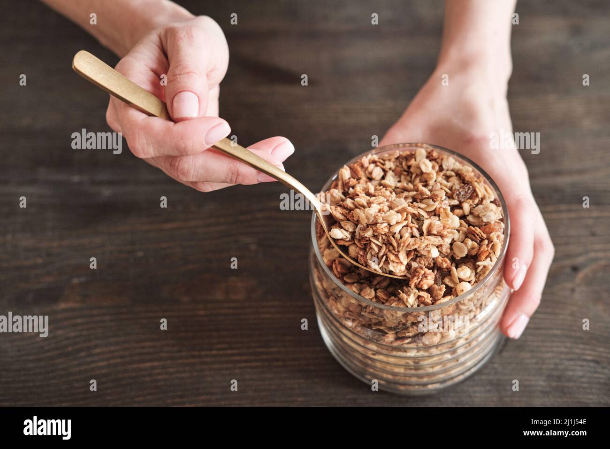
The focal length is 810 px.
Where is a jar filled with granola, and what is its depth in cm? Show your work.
Location: (421, 248)
Endpoints: (408, 392), (415, 143)
Apparent size = √((415 - 408)² + (392 - 143)²) = 249 px
Actual size ≈ 12.9 cm
Depth = focal length · actual size / apparent size = 810 · 12.9 / 249 = 42.0 cm
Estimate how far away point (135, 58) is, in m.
0.443
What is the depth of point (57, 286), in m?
0.521
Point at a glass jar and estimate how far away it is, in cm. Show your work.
Location: (437, 323)
Endpoints: (322, 336), (507, 299)
Apparent size = √((507 - 322)² + (336 - 299)²) = 189 px
Actual size ≈ 10.0 cm
Depth = focal length · actual size / apparent size = 810 · 10.0 / 189 = 42.9 cm
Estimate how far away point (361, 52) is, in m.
0.609
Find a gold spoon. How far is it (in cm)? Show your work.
Location: (223, 145)
Endpoints: (74, 55), (406, 277)
Apparent size = √((406 - 74)² + (277 - 55)²) = 399 px
Actual size ≈ 20.0 cm
Depth = focal length · actual size / apparent size = 810 · 20.0 / 399 = 40.6 cm
